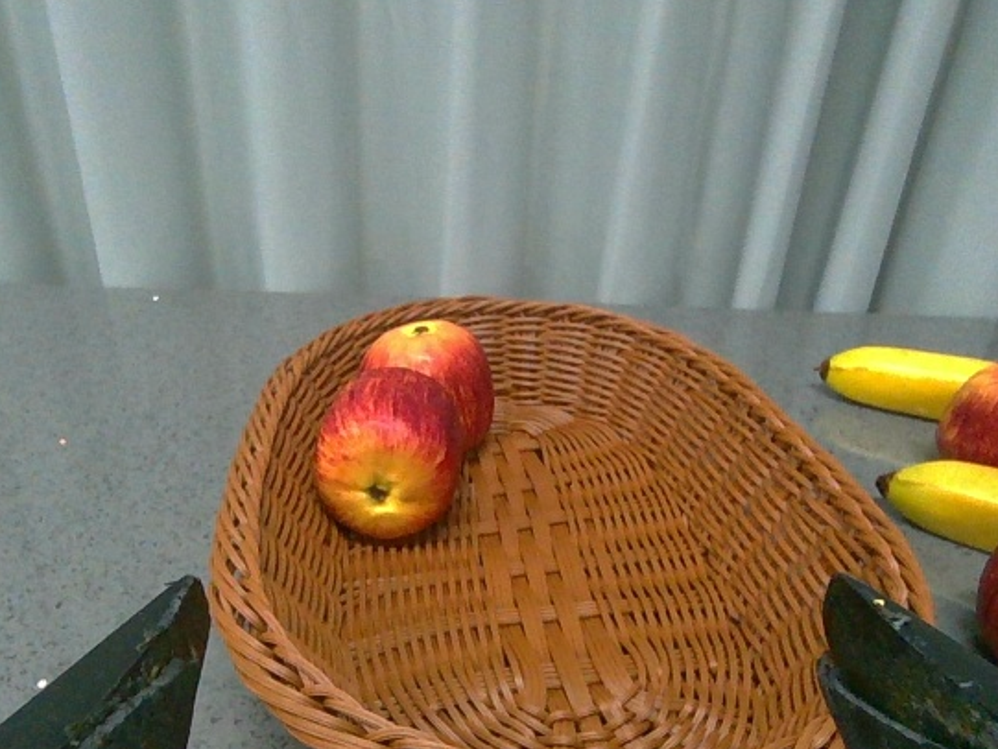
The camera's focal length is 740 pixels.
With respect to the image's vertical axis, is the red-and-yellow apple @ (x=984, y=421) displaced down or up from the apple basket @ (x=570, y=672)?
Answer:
up
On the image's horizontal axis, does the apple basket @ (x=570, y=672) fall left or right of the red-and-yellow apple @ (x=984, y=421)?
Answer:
left
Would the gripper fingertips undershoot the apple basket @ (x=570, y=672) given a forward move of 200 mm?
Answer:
no
